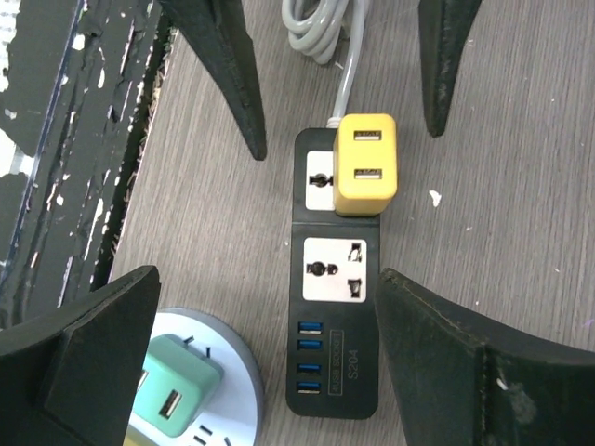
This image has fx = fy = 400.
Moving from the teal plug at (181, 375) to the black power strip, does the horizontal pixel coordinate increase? Yes.
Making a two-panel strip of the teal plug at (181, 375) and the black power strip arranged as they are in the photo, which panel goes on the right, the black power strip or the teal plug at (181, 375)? The black power strip.
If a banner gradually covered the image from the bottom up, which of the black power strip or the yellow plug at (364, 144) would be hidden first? The black power strip.
